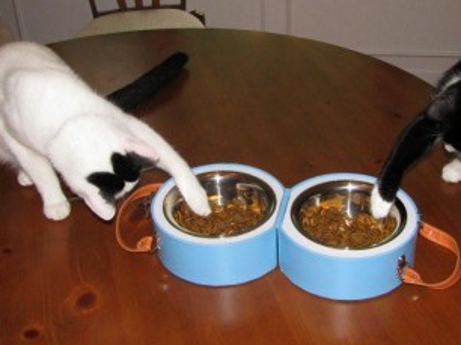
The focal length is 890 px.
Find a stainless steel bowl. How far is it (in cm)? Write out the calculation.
Position in the image: (225, 195)
Edge pixels: (164, 204), (273, 192)
Size in pixels = √((273 − 164)² + (204 − 192)²) = 110 px
Real size ≈ 15.4 cm
Depth = focal length × real size ÷ size in pixels = 890 × 15.4 ÷ 110 = 124.6 cm
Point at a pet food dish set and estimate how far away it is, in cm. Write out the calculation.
Position in the image: (283, 235)
Edge pixels: (154, 220), (413, 247)
Size in pixels = √((413 − 154)² + (247 − 220)²) = 260 px
Real size ≈ 33.0 cm
Depth = focal length × real size ÷ size in pixels = 890 × 33.0 ÷ 260 = 113.0 cm
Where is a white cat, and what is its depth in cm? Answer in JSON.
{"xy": [67, 133], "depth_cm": 120.5}
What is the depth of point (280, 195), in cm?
119.6
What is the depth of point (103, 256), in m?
1.213
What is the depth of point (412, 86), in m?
1.614
